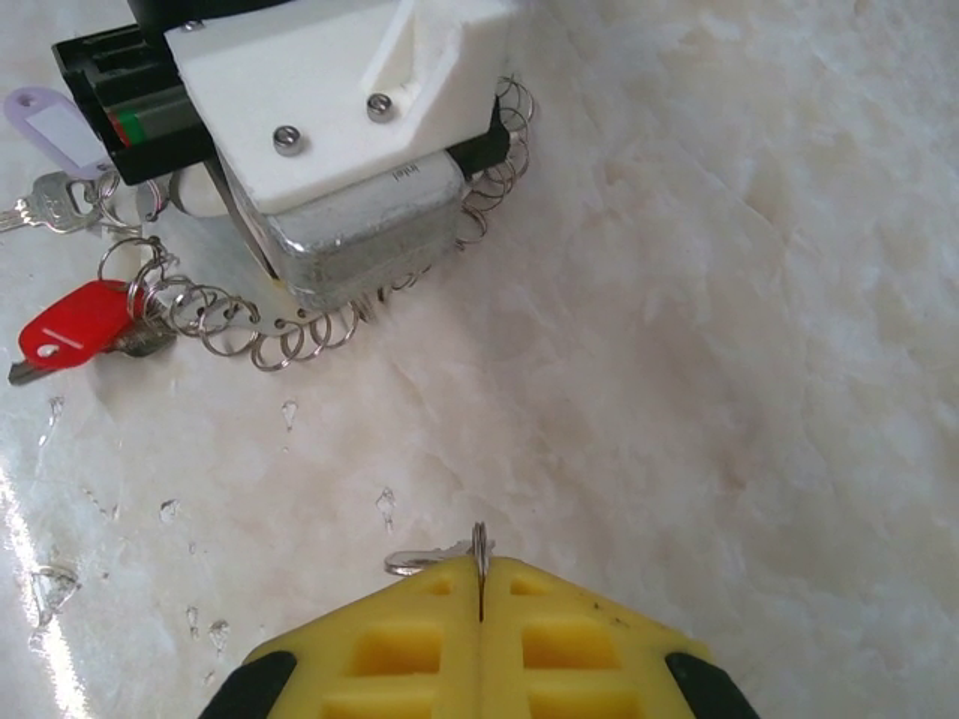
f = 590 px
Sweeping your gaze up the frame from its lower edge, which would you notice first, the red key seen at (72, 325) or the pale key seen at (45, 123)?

the red key

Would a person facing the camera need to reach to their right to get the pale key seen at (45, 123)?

yes

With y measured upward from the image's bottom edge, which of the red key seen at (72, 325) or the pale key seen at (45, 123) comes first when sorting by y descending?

the pale key

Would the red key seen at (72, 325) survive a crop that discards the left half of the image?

no

